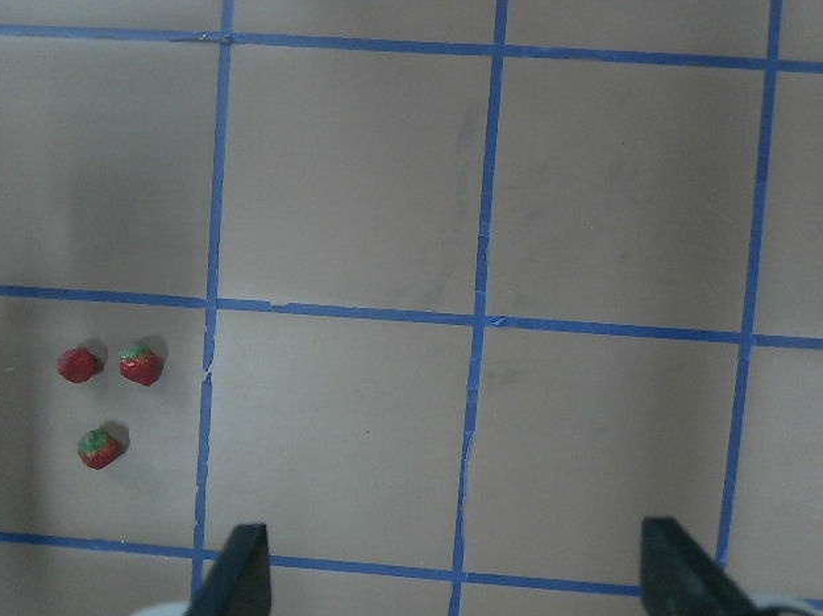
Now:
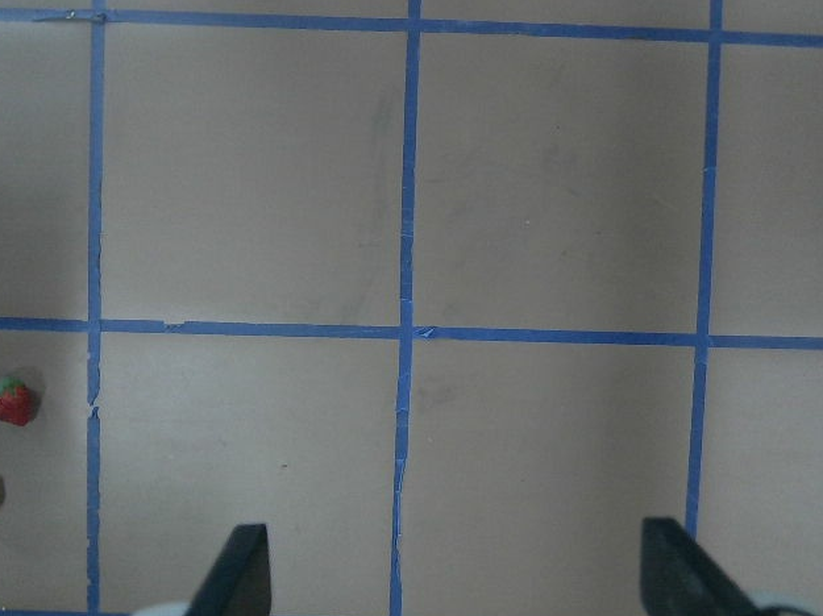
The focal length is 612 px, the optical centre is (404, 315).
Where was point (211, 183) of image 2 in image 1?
[315, 184]
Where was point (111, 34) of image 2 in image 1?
[236, 54]
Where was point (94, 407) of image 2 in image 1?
[208, 373]
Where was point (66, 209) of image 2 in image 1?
[192, 203]
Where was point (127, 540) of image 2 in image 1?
[230, 488]
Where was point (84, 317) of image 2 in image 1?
[203, 296]
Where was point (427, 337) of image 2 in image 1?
[497, 325]
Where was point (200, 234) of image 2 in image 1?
[304, 228]
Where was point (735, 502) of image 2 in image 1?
[770, 486]
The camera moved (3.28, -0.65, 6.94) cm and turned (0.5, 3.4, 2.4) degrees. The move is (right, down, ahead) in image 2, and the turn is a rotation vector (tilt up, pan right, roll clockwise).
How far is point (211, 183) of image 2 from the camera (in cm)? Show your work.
Same point in image 1: (315, 184)
Lens distortion: small
Without the rotation = (315, 184) rotated by (-0.5, -3.4, -2.4) degrees = (272, 193)
Parallax in x = 272 − 211 = 61 px
Pixels from centre = 272 − 404 = -132 px
Depth = (focal length × move right − pixels from centre × move ahead) / parallax = (612 × 3.28 − (-132) × 6.94) / 61 = (2007.36 − (-916.08)) / 61 = 2923.44 / 61 = 47.9 cm
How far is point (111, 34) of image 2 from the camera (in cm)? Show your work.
Same point in image 1: (236, 54)
Lens distortion: small
Without the rotation = (236, 54) rotated by (-0.5, -3.4, -2.4) degrees = (186, 64)
Parallax in x = 186 − 111 = 75 px
Pixels from centre = 186 − 404 = -218 px
Depth = (focal length × move right − pixels from centre × move ahead) / parallax = (612 × 3.28 − (-218) × 6.94) / 75 = (2007.36 − (-1512.92)) / 75 = 3520.28 / 75 = 46.9 cm
